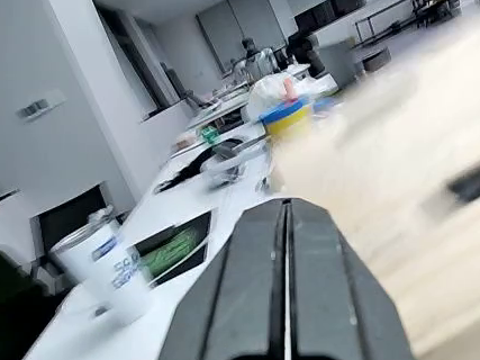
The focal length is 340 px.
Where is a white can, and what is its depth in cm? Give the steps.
Pixel: (91, 253)
Edges: (78, 231), (142, 315)
Size in pixels = sqrt((142 - 78)^2 + (315 - 231)^2) = 106 px
Real size: about 17.5 cm
Depth = focal length * real size / size in pixels = 340 * 17.5 / 106 = 56.1 cm
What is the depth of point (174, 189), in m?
1.265
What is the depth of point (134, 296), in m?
0.574
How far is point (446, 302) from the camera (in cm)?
9.8
